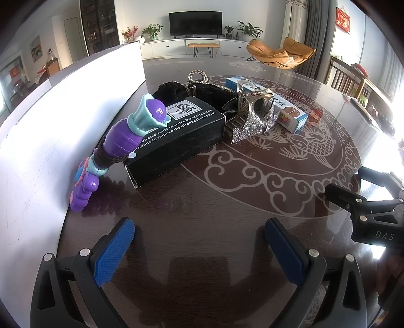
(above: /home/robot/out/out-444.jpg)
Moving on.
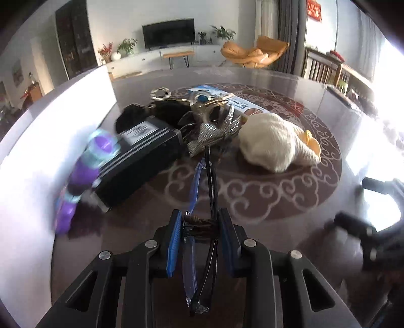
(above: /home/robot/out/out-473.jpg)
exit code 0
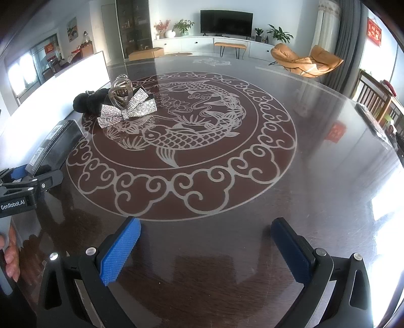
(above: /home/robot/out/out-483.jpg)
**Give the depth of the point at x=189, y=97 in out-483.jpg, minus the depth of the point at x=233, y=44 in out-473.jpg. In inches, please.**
-56.4 inches

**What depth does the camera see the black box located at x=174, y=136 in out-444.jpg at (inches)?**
4.8 inches

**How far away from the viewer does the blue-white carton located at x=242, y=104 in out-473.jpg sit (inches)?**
9.1 inches

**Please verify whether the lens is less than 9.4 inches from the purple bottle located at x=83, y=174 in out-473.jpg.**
Yes

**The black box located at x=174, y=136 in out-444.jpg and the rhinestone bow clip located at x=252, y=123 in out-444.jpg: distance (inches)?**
3.4 inches

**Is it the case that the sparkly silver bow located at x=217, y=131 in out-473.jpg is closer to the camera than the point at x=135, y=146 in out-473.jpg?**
No

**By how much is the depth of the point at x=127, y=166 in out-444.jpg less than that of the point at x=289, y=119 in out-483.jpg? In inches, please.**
3.6 inches

